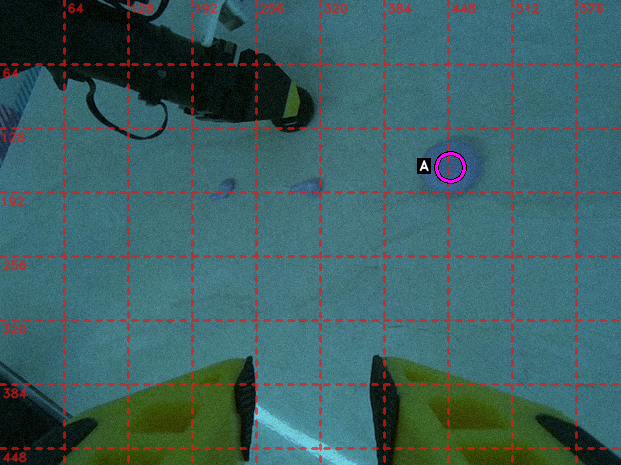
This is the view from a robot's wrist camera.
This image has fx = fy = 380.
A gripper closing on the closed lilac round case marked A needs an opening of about 49 millimetres.
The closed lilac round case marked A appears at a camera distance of 322 millimetres.
